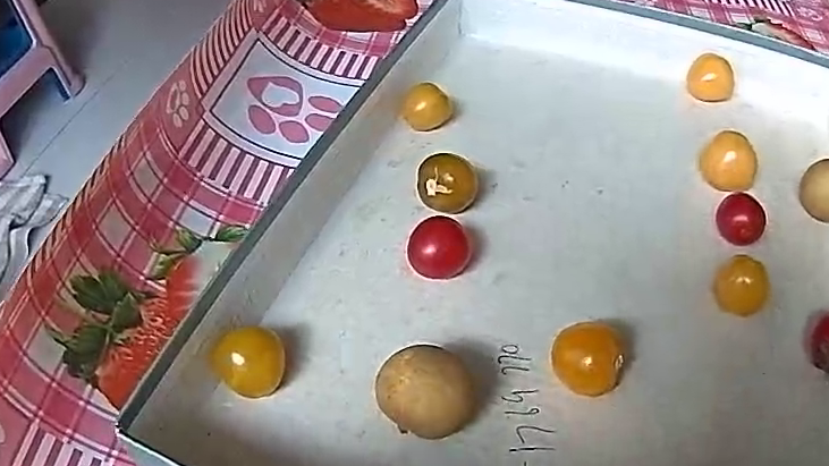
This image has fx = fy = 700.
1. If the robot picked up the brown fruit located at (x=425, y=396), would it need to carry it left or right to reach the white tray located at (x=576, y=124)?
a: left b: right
b
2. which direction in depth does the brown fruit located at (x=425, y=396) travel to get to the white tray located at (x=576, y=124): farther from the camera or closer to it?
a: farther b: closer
a
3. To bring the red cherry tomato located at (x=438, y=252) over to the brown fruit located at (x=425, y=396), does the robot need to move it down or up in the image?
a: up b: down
b
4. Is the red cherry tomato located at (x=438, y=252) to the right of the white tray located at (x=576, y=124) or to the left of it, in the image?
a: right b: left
b
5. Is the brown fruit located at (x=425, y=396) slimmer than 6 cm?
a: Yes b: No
a
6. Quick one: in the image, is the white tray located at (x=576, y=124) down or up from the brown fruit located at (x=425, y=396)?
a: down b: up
b
